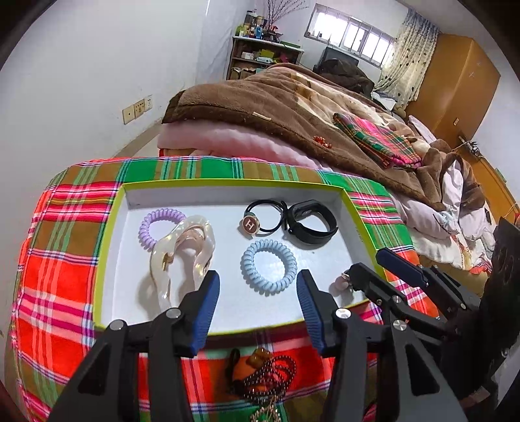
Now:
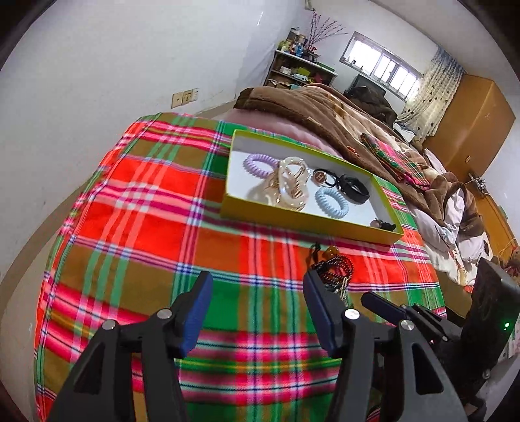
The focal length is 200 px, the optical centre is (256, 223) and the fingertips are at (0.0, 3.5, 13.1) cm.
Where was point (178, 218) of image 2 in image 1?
[75, 337]
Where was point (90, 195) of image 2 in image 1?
[16, 309]
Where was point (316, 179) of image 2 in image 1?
[245, 228]
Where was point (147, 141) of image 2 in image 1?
[48, 222]
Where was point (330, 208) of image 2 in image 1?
[261, 281]
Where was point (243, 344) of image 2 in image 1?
out of view
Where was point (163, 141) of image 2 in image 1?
[61, 218]
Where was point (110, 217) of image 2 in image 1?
[32, 335]
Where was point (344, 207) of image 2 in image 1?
[290, 269]
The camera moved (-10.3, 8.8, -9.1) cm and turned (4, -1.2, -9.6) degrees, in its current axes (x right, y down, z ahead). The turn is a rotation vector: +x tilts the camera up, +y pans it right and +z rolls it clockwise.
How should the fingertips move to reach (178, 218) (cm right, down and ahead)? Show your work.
In image 1: (75, 337)
Lens distortion: too large to triangulate
Estimated depth ≈ 19.0 cm
Right of the camera ≈ -7.9 cm
Down from the camera ≈ -0.5 cm
Offset = (right, down, depth) - fingertips = (-7.9, -0.5, 19.0) - (0.0, 3.5, 13.1) = (-7.9, -4.0, 5.9) cm
Would the fingertips close on that exact spot? no
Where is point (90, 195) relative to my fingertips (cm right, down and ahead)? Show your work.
In image 1: (16, 309)
Lens distortion: too large to triangulate
Estimated depth ≈ 16.6 cm
Right of the camera ≈ -18.8 cm
Down from the camera ≈ -3.1 cm
Offset = (right, down, depth) - fingertips = (-18.8, -3.1, 16.6) - (0.0, 3.5, 13.1) = (-18.8, -6.6, 3.5) cm
Would the fingertips close on that exact spot? no
